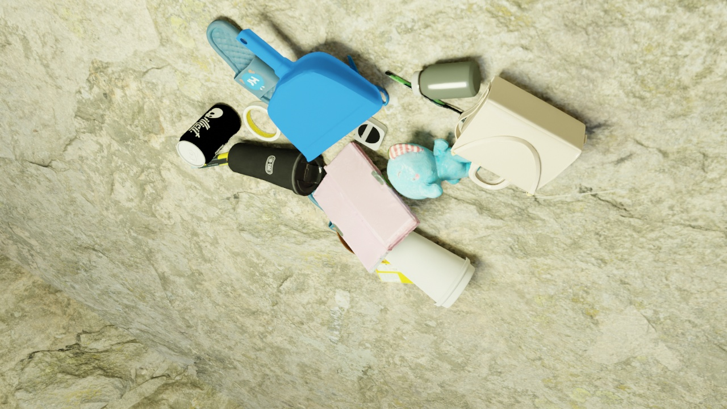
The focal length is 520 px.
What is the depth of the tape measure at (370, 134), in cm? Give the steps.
Opposite edges: (354, 130), (380, 145)
Actual size parallel to the image plane ≈ 6.2 cm
Size in pixels = √((380 - 354)² + (145 - 130)²) = 30 px
Distance = focal length · actual size / size in pixels = 520 · 6.2 / 30 = 107.5 cm
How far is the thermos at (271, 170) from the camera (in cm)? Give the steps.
Opposite edges: (229, 150), (322, 180)
Actual size parallel to the image plane ≈ 22.3 cm
Size in pixels = √((322 - 229)² + (180 - 150)²) = 98 px
Distance = focal length · actual size / size in pixels = 520 · 22.3 / 98 = 118.3 cm
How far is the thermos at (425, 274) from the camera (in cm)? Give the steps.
Opposite edges: (389, 252), (464, 289)
Actual size parallel to the image plane ≈ 19.4 cm
Size in pixels = √((464 - 389)² + (289 - 252)²) = 84 px
Distance = focal length · actual size / size in pixels = 520 · 19.4 / 84 = 120.1 cm
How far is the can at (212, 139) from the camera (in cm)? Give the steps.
Opposite edges: (234, 109), (184, 160)
Actual size parallel to the image plane ≈ 15.9 cm
Size in pixels = √((234 - 184)² + (160 - 109)²) = 71 px
Distance = focal length · actual size / size in pixels = 520 · 15.9 / 71 = 116.5 cm
